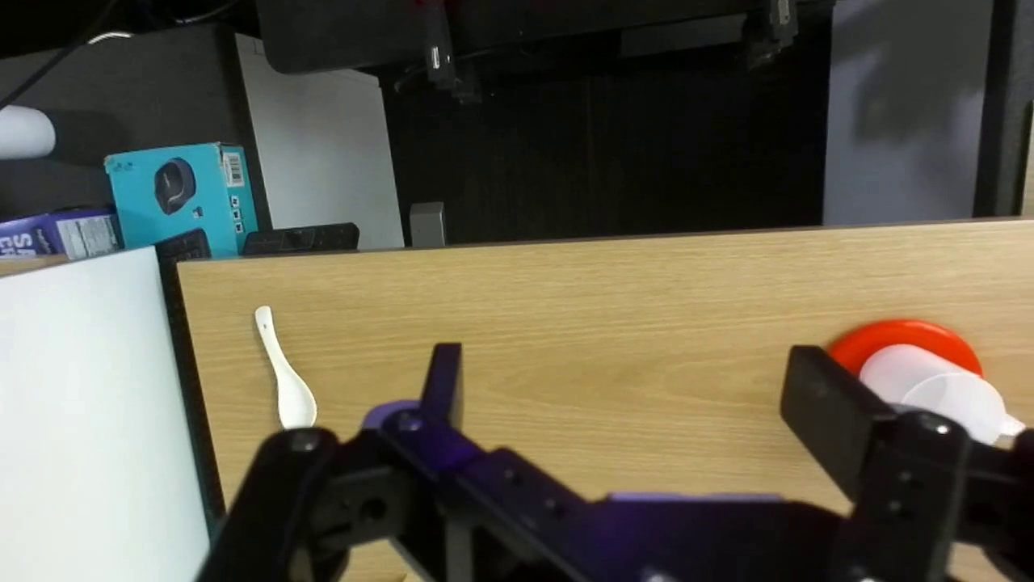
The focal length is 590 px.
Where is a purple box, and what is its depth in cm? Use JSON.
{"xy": [77, 233], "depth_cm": 76.9}
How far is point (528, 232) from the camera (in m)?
1.319
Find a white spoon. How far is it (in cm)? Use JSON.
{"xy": [296, 401], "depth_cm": 63.3}
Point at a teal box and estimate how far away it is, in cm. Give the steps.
Location: (181, 187)
Endpoints: (116, 210), (252, 196)
Apparent span = √((252 - 116)² + (210 - 196)²) = 137 px
True span ≈ 17.7 cm
Distance from the camera = focal length × true span / apparent span = 590 × 17.7 / 137 = 76.2 cm
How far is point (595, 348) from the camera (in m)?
0.578
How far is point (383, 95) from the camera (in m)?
1.289
